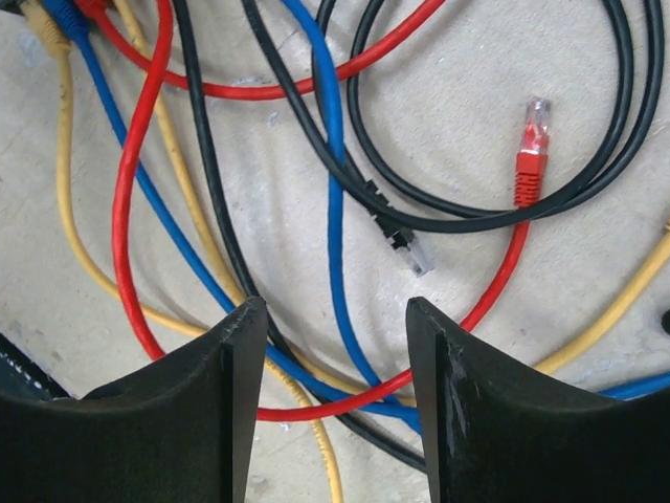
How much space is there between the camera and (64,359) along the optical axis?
298 millimetres

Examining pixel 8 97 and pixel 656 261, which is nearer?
pixel 656 261

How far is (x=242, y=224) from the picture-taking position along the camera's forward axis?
9.29 inches

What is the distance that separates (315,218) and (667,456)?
0.194 metres

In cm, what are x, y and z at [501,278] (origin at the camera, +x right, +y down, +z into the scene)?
(7.3, 1.2, 19.6)

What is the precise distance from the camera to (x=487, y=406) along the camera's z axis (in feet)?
0.224

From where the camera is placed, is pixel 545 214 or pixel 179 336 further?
pixel 179 336

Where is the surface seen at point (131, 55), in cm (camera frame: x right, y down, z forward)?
(-9.5, -9.1, 21.3)

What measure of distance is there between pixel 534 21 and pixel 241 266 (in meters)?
0.172

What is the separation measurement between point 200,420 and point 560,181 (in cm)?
17.2

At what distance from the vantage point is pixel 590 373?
7.88 inches

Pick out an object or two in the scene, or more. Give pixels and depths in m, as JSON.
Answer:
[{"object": "loose black plug", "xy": [404, 241], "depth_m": 0.198}, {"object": "loose red plug", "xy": [531, 147], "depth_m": 0.177}]

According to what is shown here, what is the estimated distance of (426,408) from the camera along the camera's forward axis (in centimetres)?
11.3

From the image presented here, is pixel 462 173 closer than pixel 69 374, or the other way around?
pixel 462 173

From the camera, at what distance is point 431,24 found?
0.190m

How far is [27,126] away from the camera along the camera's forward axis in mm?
265

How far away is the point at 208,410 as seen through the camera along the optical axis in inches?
3.14

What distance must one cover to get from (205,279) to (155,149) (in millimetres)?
74
